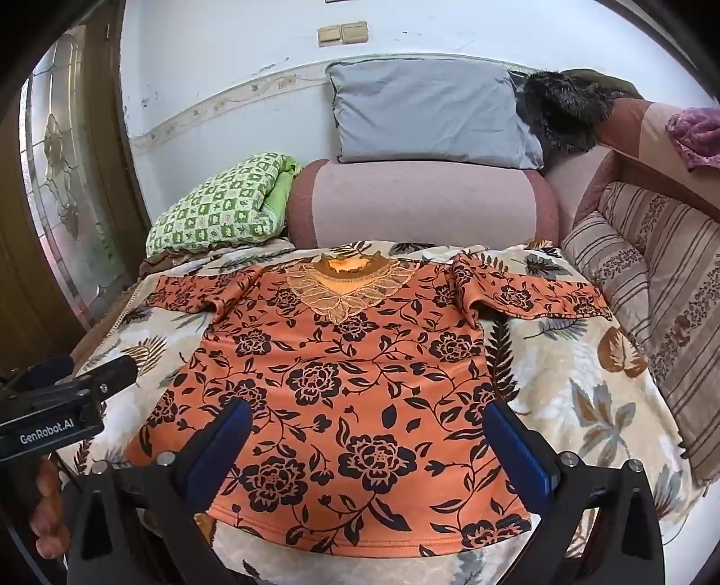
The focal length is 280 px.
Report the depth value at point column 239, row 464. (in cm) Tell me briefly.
I'd estimate 26.0 cm.

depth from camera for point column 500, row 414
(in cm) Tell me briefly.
About 9.4 cm from the camera.

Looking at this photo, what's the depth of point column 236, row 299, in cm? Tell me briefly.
50.1 cm.

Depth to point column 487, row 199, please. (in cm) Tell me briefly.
Looks like 63.3 cm.

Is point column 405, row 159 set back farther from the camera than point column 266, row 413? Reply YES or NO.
YES

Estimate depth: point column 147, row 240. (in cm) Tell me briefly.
Around 69.2 cm.

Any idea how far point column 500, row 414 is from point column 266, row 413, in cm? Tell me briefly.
29.6 cm

